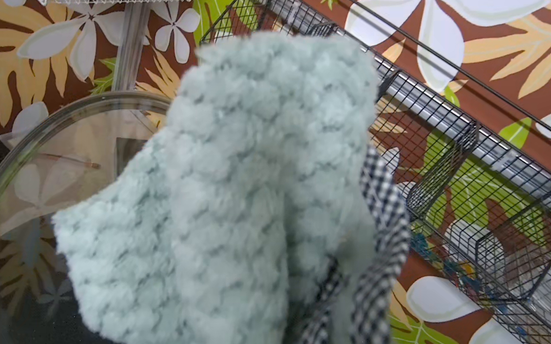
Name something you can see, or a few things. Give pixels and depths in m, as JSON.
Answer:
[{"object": "cloth", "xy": [229, 210], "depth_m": 0.068}]

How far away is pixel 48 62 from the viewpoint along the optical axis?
55.3 cm

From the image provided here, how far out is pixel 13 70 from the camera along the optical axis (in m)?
0.505

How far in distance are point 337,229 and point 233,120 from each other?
0.035 meters

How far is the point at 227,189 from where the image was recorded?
68 millimetres

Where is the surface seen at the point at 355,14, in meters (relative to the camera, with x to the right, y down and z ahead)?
(0.115, -0.217, 0.463)

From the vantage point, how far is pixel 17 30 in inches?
18.46

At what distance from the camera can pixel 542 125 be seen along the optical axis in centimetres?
38.9

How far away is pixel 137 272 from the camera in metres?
0.086

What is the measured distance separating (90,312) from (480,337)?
65.7 cm

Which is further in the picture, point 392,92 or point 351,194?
point 392,92

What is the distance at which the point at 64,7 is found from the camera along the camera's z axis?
20.20 inches

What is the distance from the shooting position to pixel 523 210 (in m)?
0.440

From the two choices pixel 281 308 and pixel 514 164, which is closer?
pixel 281 308

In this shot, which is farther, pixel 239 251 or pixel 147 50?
pixel 147 50

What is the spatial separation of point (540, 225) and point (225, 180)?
21.07 inches

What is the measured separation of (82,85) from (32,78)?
0.376ft

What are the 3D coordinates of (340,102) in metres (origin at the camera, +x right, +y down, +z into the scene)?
(0.015, -0.015, 0.075)
